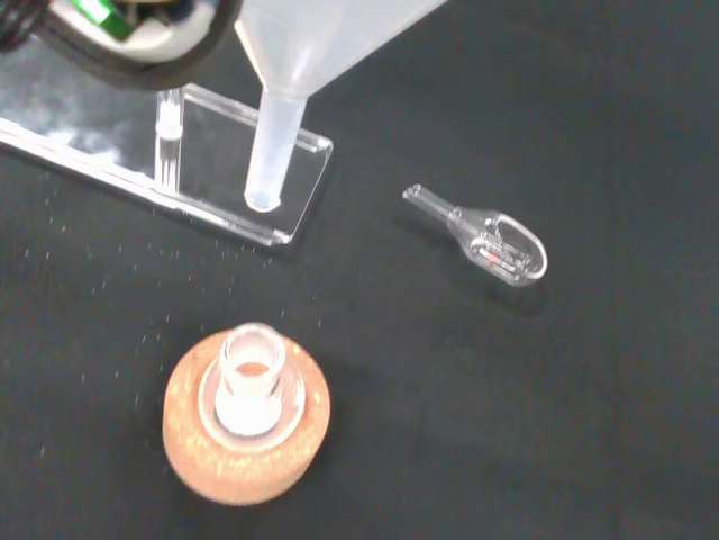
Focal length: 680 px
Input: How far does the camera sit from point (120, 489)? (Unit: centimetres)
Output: 32.3
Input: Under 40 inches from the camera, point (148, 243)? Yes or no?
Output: Yes
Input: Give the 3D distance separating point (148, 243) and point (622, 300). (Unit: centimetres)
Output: 31.7
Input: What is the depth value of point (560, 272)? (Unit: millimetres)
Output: 478
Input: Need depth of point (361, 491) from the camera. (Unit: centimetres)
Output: 35.3
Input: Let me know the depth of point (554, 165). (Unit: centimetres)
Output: 54.3
